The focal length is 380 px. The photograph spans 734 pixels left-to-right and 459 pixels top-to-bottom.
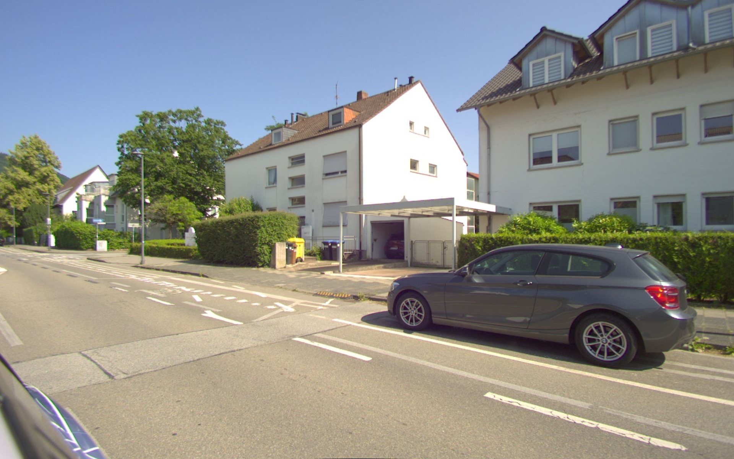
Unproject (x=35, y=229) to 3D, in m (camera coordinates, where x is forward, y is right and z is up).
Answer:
(58.83, -50.19, -0.22)

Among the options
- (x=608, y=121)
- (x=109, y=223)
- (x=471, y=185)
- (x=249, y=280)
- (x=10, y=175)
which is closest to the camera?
(x=249, y=280)

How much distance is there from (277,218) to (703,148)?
15.7 m

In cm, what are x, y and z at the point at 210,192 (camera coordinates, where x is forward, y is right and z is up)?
(4585, -1816, 420)

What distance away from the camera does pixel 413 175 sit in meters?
25.3

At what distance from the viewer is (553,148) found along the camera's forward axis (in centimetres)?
1500

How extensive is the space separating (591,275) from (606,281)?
157mm

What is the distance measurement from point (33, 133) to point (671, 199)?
9310cm

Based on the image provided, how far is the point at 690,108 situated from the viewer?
480 inches

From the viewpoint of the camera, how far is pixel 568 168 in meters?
14.5

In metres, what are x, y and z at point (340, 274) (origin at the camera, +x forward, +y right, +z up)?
(12.29, -0.67, -1.45)

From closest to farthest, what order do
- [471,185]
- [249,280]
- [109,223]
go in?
[249,280], [471,185], [109,223]

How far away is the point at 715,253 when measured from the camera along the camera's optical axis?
758 centimetres

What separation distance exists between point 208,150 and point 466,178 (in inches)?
1118

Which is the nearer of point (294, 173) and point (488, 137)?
point (488, 137)

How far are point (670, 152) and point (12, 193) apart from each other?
87358mm

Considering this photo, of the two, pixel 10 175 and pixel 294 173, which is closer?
pixel 294 173

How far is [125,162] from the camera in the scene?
38.2 meters

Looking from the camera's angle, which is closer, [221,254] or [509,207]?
[509,207]

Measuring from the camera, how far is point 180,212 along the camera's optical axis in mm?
30521

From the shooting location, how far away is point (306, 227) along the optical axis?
2416 centimetres

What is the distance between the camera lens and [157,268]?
50.8 ft

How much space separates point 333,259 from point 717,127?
14894 mm
